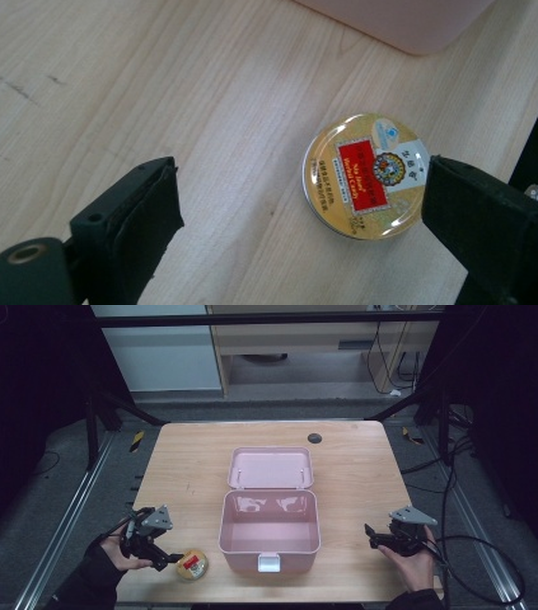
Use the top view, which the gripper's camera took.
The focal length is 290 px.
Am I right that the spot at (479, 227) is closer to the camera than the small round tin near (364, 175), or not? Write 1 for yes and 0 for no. 1
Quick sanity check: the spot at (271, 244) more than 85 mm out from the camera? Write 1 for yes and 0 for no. 1
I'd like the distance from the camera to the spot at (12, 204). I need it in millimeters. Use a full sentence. The camera is separated from the spot at (12, 204) by 197 mm.
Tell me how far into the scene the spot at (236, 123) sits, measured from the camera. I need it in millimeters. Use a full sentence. In this image, the depth of the spot at (236, 123) is roughly 195 mm.
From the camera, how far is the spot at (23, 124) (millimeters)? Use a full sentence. In this image, the depth of the spot at (23, 124) is roughly 206 mm.
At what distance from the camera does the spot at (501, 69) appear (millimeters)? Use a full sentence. The depth of the spot at (501, 69) is 188 mm.
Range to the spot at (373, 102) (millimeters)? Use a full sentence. The spot at (373, 102) appears at a camera distance of 191 mm.
